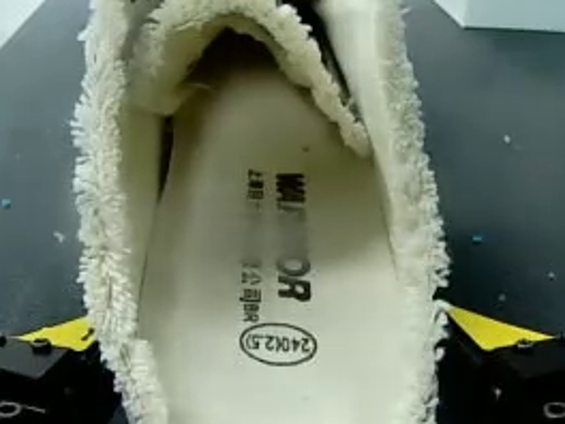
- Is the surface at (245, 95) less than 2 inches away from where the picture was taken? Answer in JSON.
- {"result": false}
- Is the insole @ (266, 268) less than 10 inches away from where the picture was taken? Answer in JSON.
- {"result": true}
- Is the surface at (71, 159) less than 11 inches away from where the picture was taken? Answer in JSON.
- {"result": true}
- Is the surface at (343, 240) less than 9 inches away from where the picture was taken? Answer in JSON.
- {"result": true}
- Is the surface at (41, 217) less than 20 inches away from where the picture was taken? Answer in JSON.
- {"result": true}
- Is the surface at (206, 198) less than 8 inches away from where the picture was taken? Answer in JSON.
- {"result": true}
